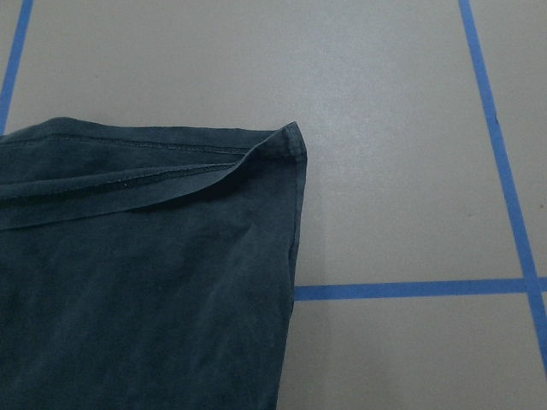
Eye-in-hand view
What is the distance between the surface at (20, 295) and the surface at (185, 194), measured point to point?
Around 13.1 centimeters

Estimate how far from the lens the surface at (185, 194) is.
Around 29.1 centimeters

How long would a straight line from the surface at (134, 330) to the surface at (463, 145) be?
Around 27.7 centimeters

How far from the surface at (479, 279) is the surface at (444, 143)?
Around 10.6 centimeters

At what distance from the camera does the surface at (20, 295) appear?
Around 26.9 centimeters

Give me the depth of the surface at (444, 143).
Around 30.9 centimeters

